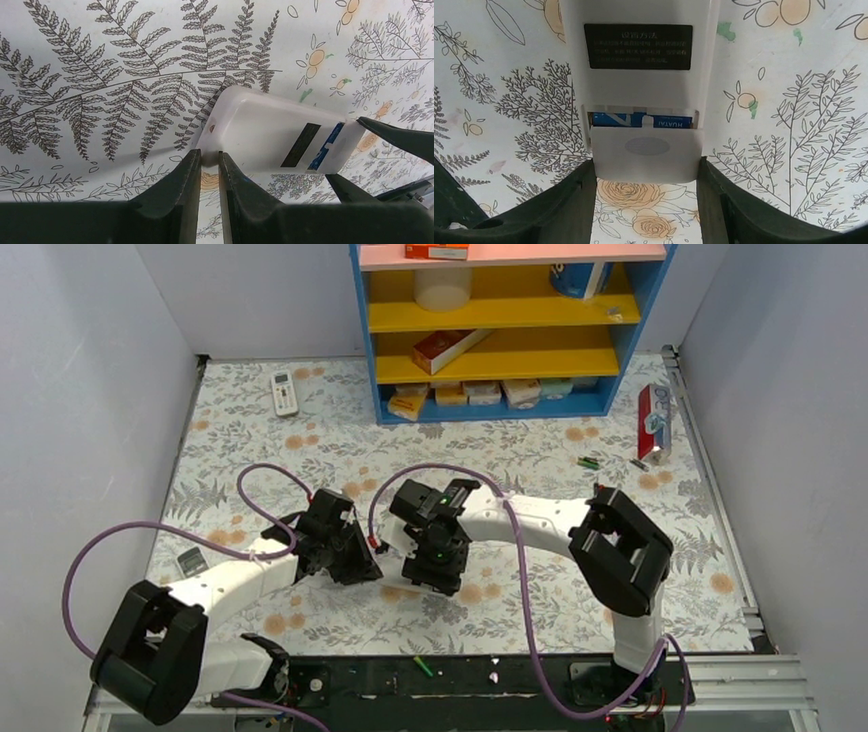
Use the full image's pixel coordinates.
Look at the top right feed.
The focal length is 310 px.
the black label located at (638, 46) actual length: 3.7 cm.
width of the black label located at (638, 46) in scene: 1.6 cm.
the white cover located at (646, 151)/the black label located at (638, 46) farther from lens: The white cover.
